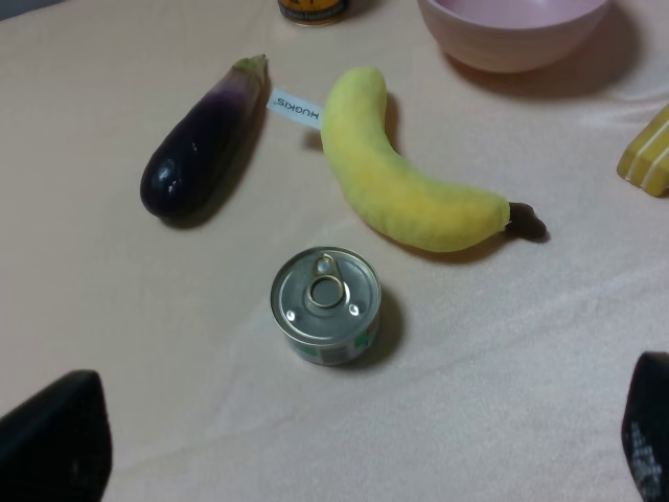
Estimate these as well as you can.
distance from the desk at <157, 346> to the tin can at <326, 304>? 11.6 cm
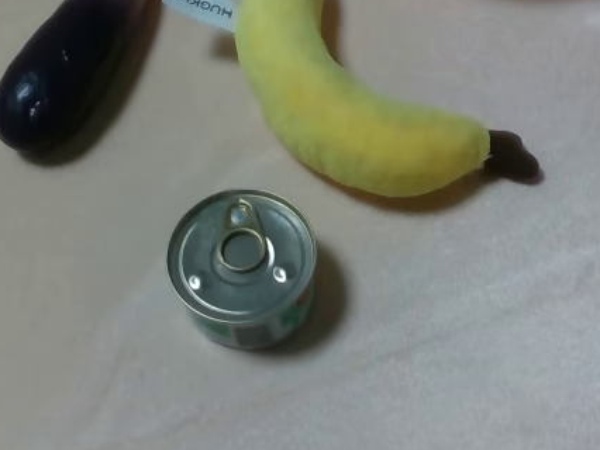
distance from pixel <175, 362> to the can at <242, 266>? 5.6 cm
